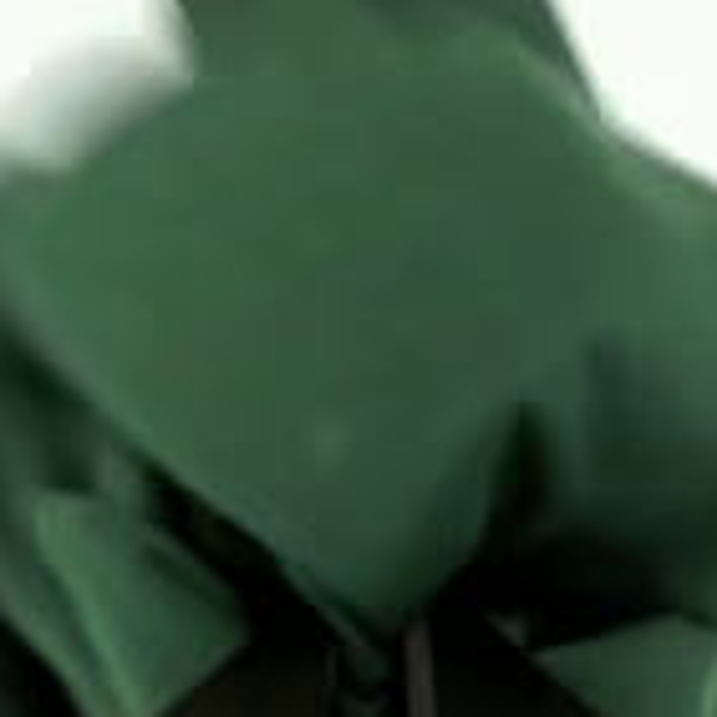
Please tell me the depth of the point at column 709, row 73 as seen from the camera.
~0.348 metres
is the point at column 709, row 58 closer than 0.6 metres to the camera
Write 1 for yes and 0 for no.
1
Estimate how far the point at column 709, row 73 lies from the point at column 58, row 68 in the physical scene.
~0.204 metres
From this vantage point, how far off is the point at column 58, row 68?
~0.380 metres
From where this photo was taken, how far away is the point at column 33, row 53?
~0.382 metres
How distant is the point at column 709, row 58 from the point at column 33, row 53?
~0.213 metres
